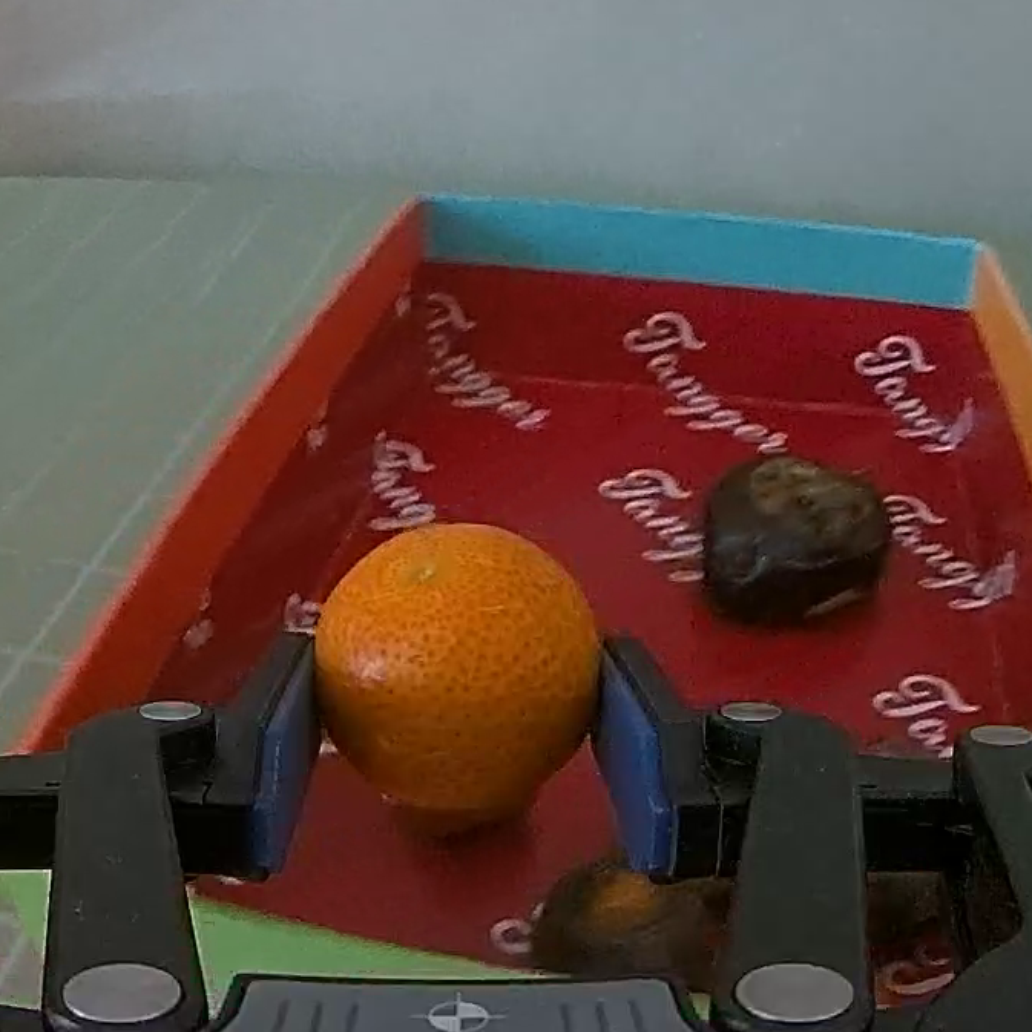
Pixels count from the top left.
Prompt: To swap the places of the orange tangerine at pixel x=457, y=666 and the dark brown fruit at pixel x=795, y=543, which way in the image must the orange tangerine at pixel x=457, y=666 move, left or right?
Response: Right

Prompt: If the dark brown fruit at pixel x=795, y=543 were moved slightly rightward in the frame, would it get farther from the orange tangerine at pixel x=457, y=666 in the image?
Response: Yes

